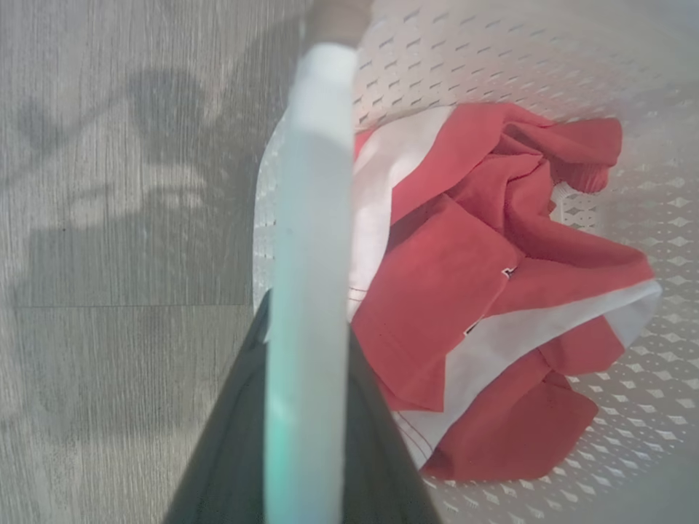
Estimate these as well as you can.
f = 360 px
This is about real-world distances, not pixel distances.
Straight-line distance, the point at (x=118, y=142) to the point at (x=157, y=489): 23 cm.
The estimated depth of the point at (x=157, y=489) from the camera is 23 cm.
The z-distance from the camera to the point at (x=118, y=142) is 19 cm.
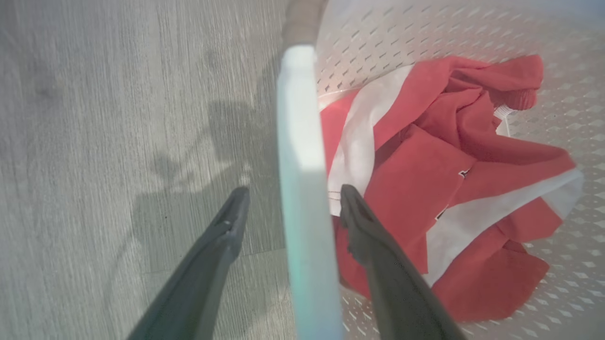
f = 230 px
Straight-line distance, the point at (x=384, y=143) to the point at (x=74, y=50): 27 cm.
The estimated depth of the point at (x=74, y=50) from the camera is 19 cm.
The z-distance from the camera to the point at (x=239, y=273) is 21 cm.
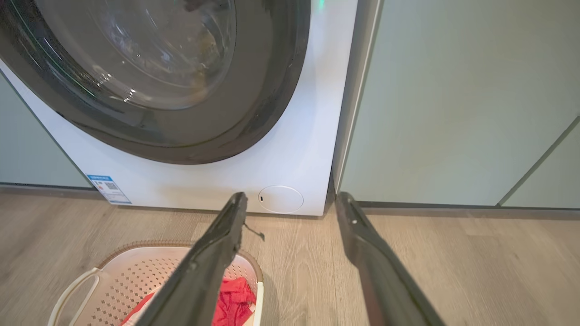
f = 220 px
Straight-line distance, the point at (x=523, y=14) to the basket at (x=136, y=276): 75 cm.
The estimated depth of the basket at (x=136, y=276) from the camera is 40 cm.
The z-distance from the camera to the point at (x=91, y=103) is 38 cm.
